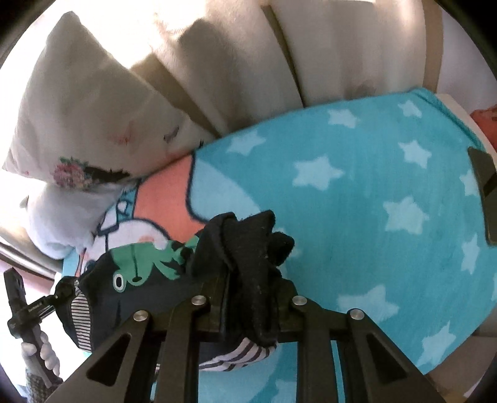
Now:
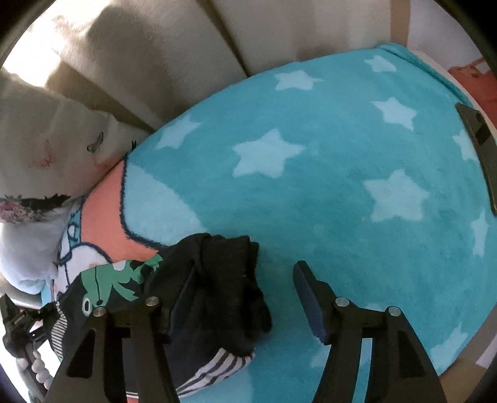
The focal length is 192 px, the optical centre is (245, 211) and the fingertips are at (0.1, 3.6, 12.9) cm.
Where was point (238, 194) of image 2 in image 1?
[294, 199]
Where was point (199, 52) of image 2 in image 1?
[270, 79]
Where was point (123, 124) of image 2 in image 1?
[195, 124]
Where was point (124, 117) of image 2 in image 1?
[197, 119]
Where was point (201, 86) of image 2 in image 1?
[267, 107]
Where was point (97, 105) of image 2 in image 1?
[176, 104]
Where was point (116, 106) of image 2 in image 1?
[193, 108]
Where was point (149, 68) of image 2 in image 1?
[226, 82]
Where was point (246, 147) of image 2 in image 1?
[302, 165]
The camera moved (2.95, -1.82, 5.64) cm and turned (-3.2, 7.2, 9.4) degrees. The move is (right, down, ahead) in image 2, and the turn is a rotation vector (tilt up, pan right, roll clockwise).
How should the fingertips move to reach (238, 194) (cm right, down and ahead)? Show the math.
In image 1: (294, 199)
Lens distortion: small
Corrected for the turn = (294, 199) rotated by (3.2, -7.2, -9.4) degrees = (266, 183)
Parallax in x = 266 - 238 = 28 px
Pixels from centre = 266 - 245 = 21 px
Depth = (focal length * move right - pixels from centre * move ahead) / parallax = (192 * 2.95 - 21 * 5.64) / 28 = (566.4 - 118.44) / 28 = 447.96 / 28 = 16.0 cm
Right of the camera = (x - centre x) * depth / focal length = (238 - 245) * 16.0 / 192 = -0.6 cm
Down from the camera = (y - centre y) * depth / focal length = (194 - 211) * 16.0 / 192 = -1.4 cm
From the fingertips = (right, down, depth) - fingertips = (-0.6, -1.4, 16.0) - (0.1, 3.6, 12.9) = (-0.7, -5.0, 3.1) cm
Is that point where the fingertips would close? no
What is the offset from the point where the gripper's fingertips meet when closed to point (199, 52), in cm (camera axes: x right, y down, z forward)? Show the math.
In image 1: (270, 79)
Lens distortion: too large to triangulate
Estimated depth: about 16.1 cm
Right of the camera: about -5.3 cm
Down from the camera: about -18.5 cm
From the fingertips = (right, down, depth) - fingertips = (-5.3, -18.5, 16.1) - (0.1, 3.6, 12.9) = (-5.4, -22.1, 3.2) cm
Is that point where the fingertips would close? no
